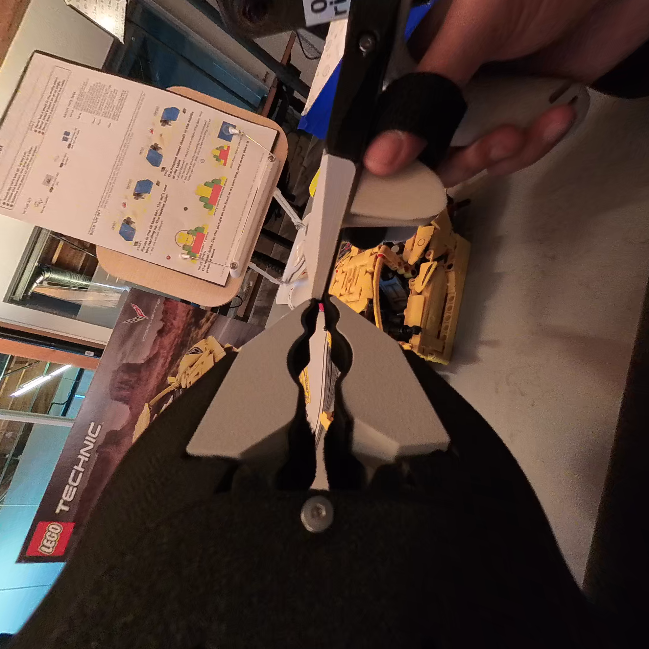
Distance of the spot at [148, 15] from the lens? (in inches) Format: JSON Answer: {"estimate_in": 131.8}
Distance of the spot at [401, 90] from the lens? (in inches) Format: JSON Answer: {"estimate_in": 4.2}
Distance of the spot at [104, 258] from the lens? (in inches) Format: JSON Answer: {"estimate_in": 17.4}
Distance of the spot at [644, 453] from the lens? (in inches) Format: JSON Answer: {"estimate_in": 4.1}
